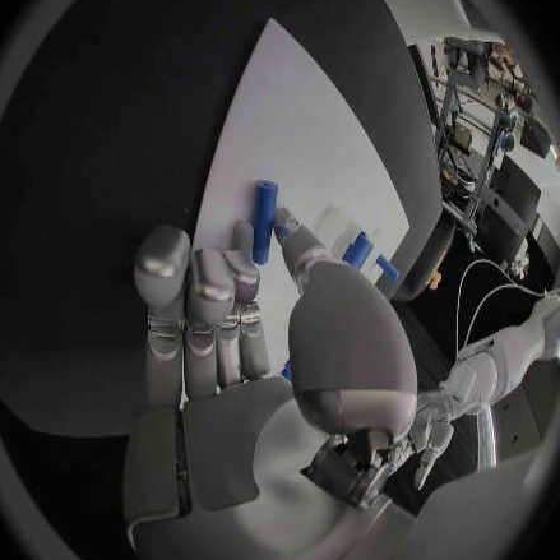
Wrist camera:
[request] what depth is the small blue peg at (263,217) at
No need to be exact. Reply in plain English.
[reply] About 0.11 m from the camera.
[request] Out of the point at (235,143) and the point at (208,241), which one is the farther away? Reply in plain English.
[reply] The point at (208,241).
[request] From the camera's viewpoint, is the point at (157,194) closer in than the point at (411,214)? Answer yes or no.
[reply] yes
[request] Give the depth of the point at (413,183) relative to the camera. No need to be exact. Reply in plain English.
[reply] Depth: 0.22 m.
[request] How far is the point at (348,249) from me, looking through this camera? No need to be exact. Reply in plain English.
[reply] Around 0.18 m.
